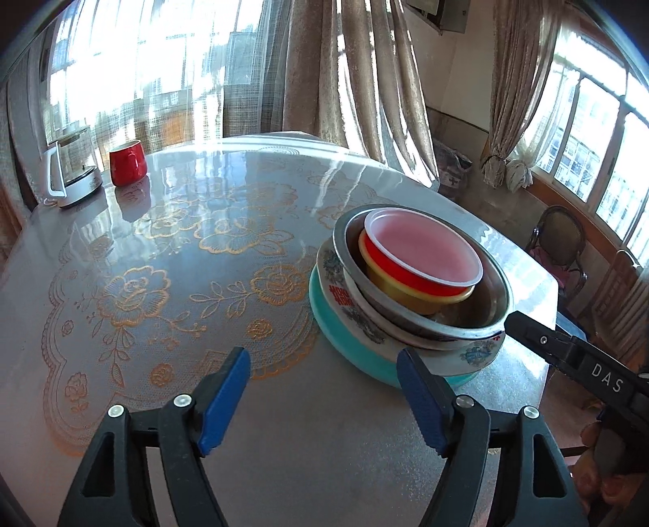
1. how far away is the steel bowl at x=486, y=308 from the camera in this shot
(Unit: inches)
approximately 8.0in
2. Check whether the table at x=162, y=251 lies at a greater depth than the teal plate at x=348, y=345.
yep
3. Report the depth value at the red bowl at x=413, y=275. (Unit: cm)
approximately 17.2cm
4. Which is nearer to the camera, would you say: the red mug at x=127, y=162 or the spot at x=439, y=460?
the spot at x=439, y=460
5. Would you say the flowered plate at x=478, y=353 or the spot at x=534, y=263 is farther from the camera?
the spot at x=534, y=263
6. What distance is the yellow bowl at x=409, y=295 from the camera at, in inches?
approximately 7.0in
